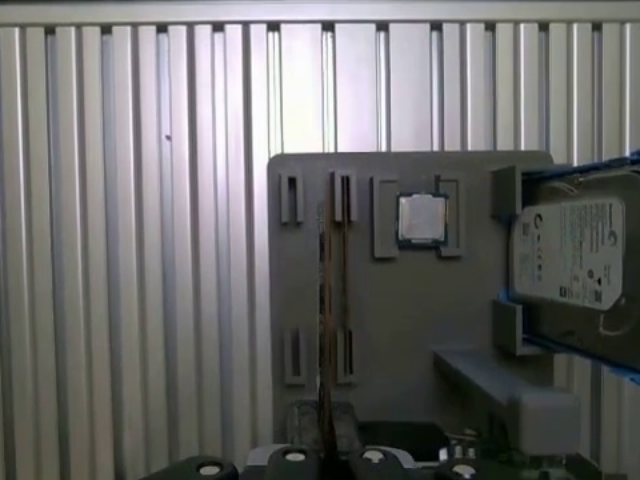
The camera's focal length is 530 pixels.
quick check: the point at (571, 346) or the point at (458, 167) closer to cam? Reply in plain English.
The point at (571, 346) sits closer.
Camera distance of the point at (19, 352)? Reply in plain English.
Around 36.0 centimeters.
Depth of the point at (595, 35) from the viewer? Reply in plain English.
Looks like 40.6 centimeters.
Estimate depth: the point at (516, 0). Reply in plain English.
Looks like 39.2 centimeters.
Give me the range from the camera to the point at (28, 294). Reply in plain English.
36.3 centimeters, roughly.
